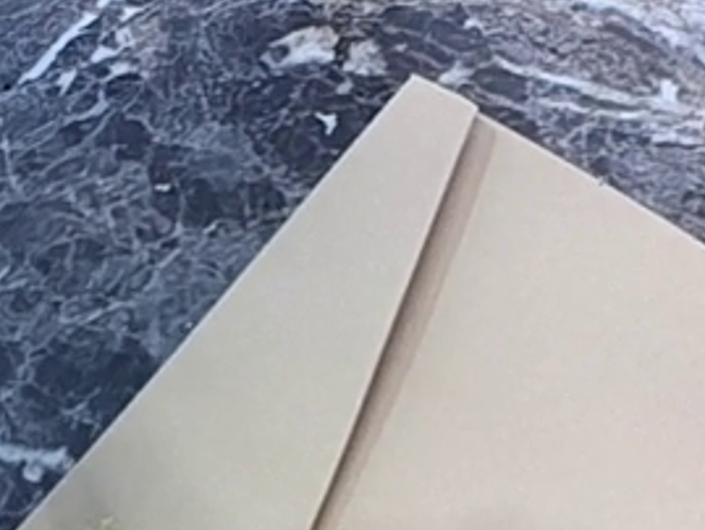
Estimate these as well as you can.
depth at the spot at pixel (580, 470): 12.0 centimeters
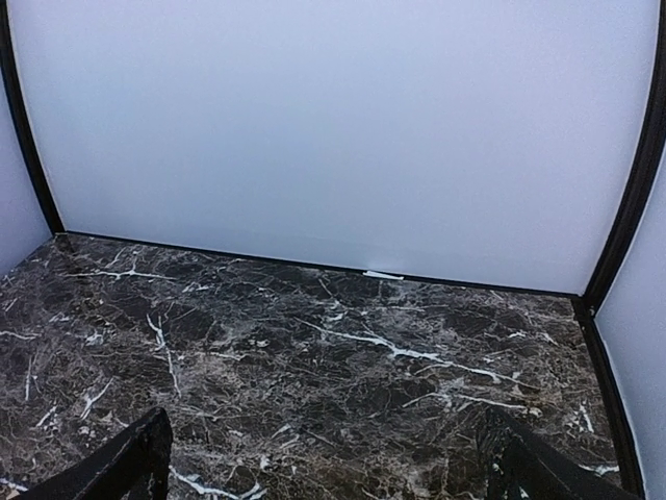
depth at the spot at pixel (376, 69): 42.0 centimeters
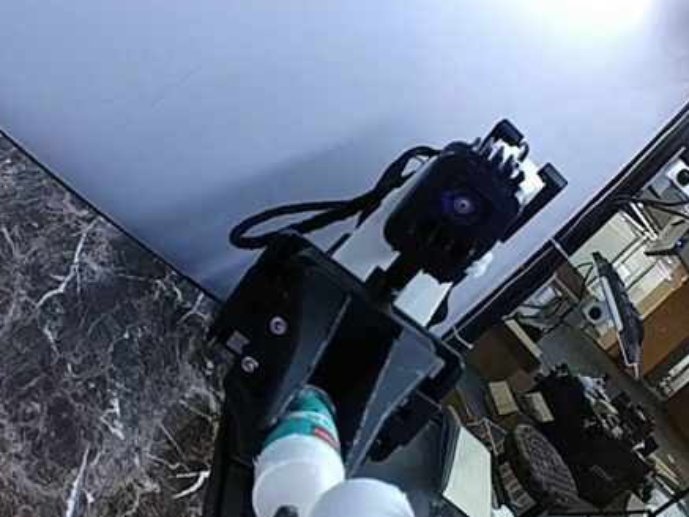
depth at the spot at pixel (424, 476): 74.3 centimeters
